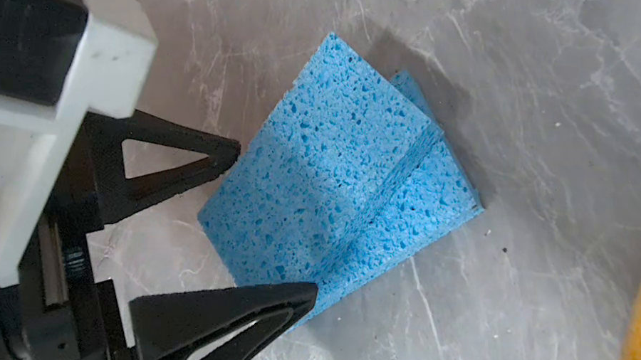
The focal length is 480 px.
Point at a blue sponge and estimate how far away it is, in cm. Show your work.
Pixel: (342, 140)
Edges: (230, 271), (388, 83)
Apparent size = √((388 − 230)² + (271 − 83)²) = 246 px
Real size ≈ 11.8 cm
Distance = focal length × real size ÷ apparent size = 480 × 11.8 ÷ 246 = 23.0 cm
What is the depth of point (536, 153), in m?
0.208
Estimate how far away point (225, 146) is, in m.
0.256
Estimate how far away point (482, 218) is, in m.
0.214
